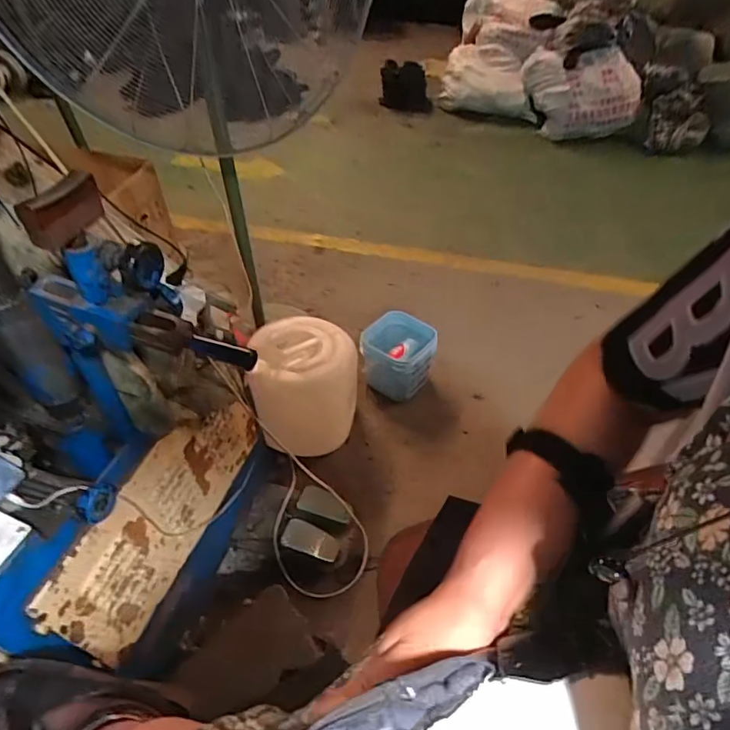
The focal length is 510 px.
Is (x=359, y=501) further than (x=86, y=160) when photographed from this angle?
Yes

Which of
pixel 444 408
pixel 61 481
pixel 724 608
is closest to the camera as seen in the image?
pixel 724 608

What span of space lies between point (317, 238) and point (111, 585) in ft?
5.93

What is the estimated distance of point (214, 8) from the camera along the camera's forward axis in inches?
40.49

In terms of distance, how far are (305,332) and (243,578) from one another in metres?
0.68

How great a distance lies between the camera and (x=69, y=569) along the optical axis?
753 mm

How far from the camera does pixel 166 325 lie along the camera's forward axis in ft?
2.10

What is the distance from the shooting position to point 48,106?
1710mm

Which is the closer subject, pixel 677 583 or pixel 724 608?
pixel 724 608

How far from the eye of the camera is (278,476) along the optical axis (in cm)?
140.9

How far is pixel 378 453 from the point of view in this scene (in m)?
1.56

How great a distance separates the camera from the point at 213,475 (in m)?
1.10

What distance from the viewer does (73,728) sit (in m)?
0.56

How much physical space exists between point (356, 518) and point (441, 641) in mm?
1084

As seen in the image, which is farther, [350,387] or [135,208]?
[350,387]

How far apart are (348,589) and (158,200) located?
1075 millimetres

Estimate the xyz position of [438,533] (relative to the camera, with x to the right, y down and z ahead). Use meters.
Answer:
(0.085, 0.195, 0.561)

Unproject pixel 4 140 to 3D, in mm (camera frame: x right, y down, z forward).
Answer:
(-576, -355, 894)

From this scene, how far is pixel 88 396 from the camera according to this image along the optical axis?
0.81 metres

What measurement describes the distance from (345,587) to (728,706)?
1.20 metres

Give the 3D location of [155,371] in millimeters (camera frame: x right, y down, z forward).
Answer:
(-329, 14, 830)

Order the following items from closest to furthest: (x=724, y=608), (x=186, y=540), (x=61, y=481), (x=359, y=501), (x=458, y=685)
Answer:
(x=724, y=608) < (x=458, y=685) < (x=61, y=481) < (x=186, y=540) < (x=359, y=501)

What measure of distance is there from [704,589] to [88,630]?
91.5 centimetres
